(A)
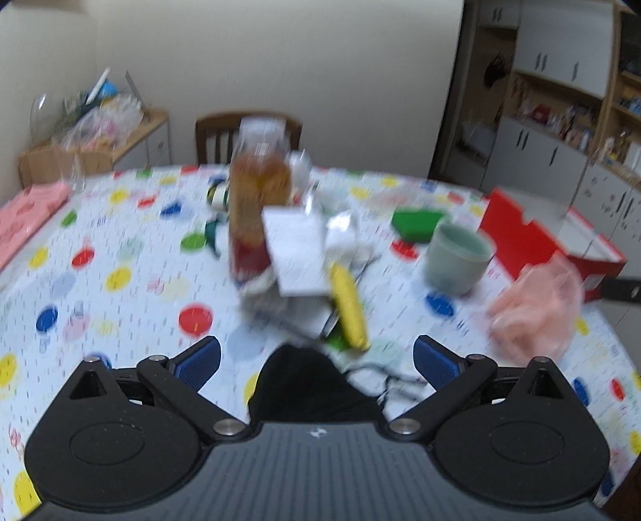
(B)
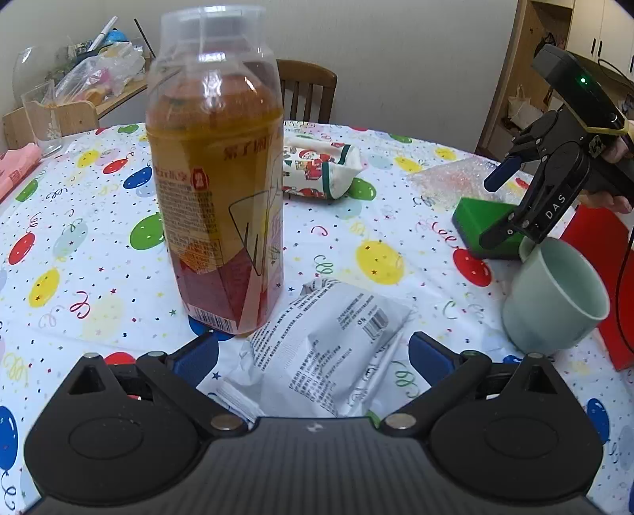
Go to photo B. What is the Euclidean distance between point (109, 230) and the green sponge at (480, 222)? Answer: ~37.6 cm
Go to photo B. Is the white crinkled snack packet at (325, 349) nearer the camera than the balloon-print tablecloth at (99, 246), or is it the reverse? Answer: The white crinkled snack packet, I think.
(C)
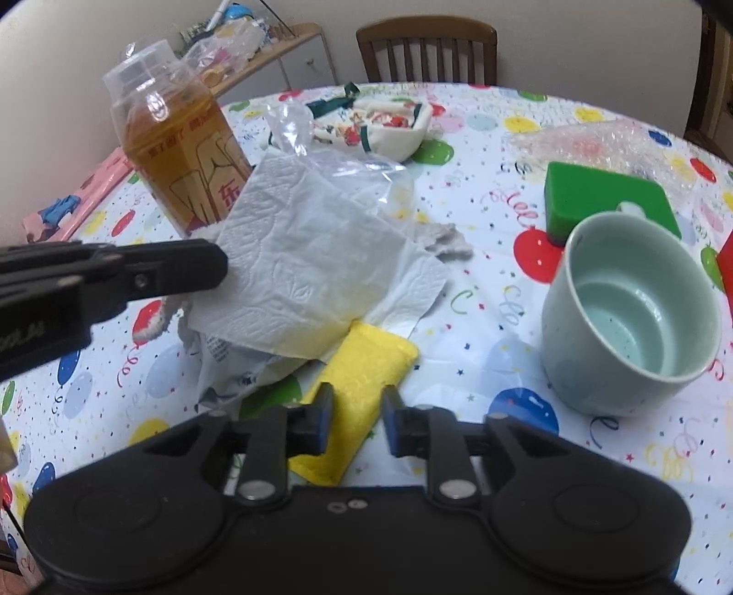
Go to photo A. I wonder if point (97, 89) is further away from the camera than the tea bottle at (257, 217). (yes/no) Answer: yes
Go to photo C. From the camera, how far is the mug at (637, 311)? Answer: Somewhere near 14.4 cm.
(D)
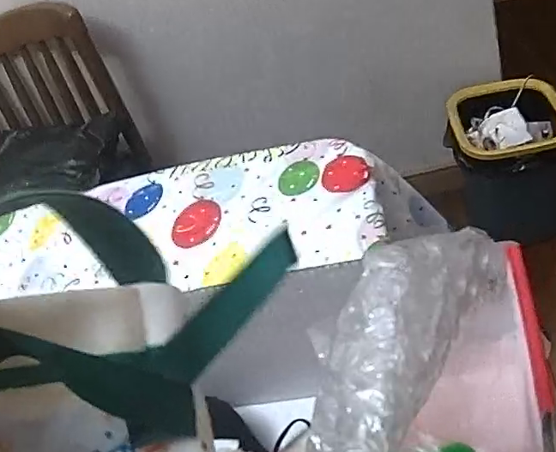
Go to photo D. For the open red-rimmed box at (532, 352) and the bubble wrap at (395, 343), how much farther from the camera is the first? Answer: Looks like 9.2 cm.
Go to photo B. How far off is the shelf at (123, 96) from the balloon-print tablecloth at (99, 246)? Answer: Roughly 54.6 cm.
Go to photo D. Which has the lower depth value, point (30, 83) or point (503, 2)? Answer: Looks like point (30, 83).
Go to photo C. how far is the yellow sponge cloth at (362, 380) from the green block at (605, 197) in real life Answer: ~20.9 cm
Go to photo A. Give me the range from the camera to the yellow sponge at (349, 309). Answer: 28.3 cm or so.
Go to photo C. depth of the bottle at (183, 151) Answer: Somewhere near 15.3 cm.
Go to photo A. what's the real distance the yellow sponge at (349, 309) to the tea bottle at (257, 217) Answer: Straight line: 12.6 cm.
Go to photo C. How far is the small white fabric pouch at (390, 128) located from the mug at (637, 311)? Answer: Straight line: 22.9 cm.
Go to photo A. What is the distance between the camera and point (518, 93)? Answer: Maybe 189.5 cm.
